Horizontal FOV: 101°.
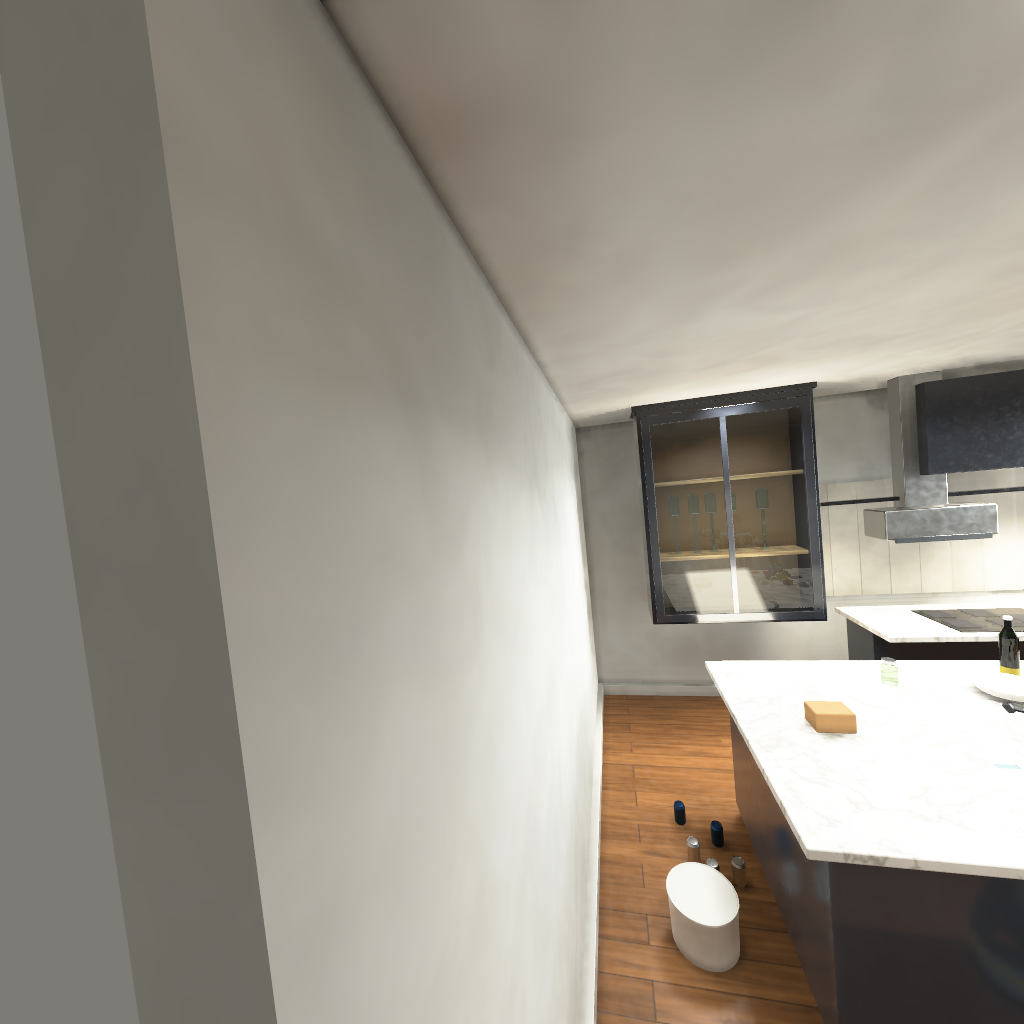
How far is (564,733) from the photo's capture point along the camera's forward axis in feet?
5.935

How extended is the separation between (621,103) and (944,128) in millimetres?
633

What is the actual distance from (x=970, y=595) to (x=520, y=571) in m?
4.526

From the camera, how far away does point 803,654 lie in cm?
386.2

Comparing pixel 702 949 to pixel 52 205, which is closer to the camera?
pixel 52 205

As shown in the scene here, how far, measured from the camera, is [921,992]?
1.354 meters

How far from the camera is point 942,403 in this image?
117.50 inches

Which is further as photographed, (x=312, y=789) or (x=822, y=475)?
(x=822, y=475)

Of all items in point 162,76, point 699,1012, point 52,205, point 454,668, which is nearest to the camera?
point 162,76

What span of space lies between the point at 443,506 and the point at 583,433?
364.5 centimetres

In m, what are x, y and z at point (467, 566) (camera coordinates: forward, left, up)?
(0.801, 0.085, -0.104)

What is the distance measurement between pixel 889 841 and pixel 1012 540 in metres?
3.703

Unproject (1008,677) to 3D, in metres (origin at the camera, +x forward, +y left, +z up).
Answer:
(2.086, -2.474, -0.825)

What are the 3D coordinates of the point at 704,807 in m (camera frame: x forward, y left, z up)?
(2.672, -1.229, -1.886)

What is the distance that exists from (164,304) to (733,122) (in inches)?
35.45

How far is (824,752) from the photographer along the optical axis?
173.6cm

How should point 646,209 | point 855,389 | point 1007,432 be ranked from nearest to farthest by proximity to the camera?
point 646,209 → point 1007,432 → point 855,389

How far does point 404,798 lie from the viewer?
513 millimetres

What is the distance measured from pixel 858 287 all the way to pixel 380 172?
5.368 feet

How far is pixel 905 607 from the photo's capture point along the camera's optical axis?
3291 mm

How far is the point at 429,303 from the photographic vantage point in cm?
72.6

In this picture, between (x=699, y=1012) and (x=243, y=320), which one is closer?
(x=243, y=320)

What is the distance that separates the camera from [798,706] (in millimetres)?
2084
